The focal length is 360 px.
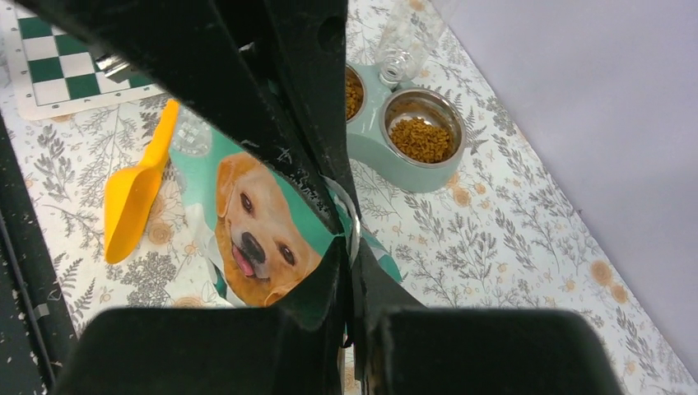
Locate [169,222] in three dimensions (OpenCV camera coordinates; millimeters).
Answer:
(-232, 27, 450)

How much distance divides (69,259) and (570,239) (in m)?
0.701

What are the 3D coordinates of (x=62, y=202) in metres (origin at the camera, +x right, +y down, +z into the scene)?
(-0.355, 0.001, 0.431)

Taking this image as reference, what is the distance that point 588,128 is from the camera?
1.727 feet

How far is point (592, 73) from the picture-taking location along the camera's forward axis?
19.31 inches

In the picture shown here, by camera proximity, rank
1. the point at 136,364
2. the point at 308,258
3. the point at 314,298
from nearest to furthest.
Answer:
the point at 136,364 → the point at 314,298 → the point at 308,258

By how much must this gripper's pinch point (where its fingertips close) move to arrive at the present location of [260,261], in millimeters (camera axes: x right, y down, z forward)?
(-52, 16, 56)

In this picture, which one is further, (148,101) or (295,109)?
(148,101)

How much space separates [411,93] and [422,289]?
0.288m

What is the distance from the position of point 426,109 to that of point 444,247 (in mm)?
215

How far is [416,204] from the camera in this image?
0.533 m

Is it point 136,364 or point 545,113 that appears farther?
point 545,113

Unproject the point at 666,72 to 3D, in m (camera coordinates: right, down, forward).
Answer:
(0.373, -0.153, 0.419)

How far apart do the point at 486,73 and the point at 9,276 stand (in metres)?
0.749

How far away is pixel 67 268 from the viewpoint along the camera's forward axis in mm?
409

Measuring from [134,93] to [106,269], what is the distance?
246mm

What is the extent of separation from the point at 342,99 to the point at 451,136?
47.5 cm

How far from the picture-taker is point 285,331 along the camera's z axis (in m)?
0.034

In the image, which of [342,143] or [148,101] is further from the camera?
[148,101]

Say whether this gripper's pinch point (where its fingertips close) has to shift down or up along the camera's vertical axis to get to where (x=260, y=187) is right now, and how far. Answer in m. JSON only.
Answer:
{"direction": "up", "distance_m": 0.026}

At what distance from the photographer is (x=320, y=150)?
108 millimetres

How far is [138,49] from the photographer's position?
6.0 centimetres

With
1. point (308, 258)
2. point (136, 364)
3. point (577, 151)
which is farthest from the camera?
point (577, 151)

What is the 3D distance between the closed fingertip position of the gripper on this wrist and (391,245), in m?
0.361

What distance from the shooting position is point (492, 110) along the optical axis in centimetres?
62.7

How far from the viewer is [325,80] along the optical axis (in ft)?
0.301

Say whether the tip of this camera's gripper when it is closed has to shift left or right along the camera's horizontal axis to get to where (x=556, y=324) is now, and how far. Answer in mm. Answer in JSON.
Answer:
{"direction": "right", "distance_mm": 20}
